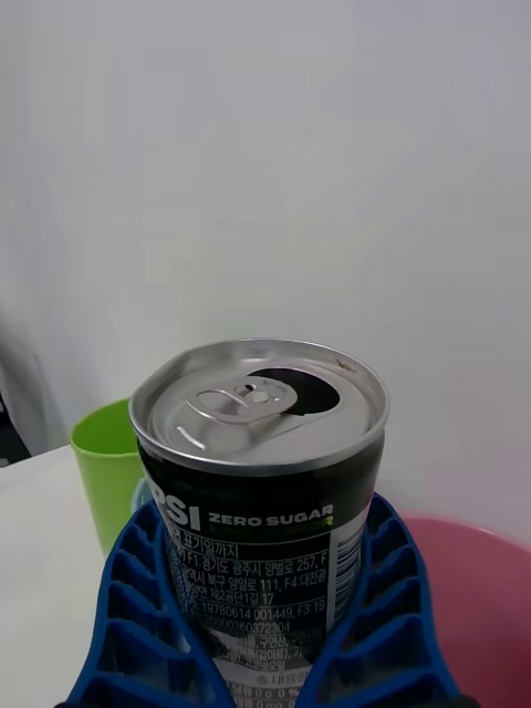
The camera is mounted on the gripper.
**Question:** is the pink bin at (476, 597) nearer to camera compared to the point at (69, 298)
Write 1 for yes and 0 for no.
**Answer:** 1

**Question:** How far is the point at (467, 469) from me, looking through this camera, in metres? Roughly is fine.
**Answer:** Looks like 0.29 metres.

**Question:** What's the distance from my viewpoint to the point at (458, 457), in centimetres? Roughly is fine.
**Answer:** Roughly 29 centimetres.

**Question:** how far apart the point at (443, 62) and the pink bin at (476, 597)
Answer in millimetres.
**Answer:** Straight line: 312 millimetres.

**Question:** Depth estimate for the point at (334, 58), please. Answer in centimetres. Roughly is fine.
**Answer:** 29 centimetres from the camera.

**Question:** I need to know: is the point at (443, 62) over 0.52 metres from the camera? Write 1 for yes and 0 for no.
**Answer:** 0

